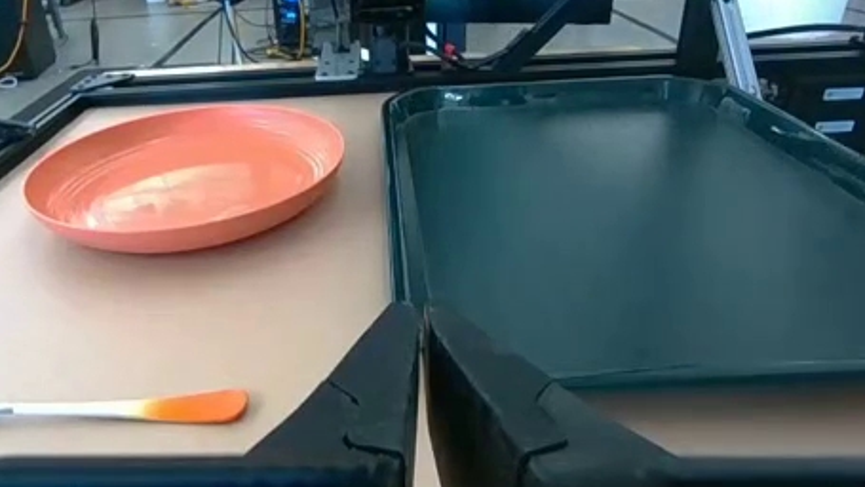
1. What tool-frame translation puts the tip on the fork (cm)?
left: 18.2 cm, down: 14.0 cm, forward: 15.5 cm
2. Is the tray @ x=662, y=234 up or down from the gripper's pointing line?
down
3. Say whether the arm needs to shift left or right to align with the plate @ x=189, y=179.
left
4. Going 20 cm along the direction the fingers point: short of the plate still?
yes
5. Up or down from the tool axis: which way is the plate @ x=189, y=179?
down
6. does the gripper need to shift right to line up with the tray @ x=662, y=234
yes
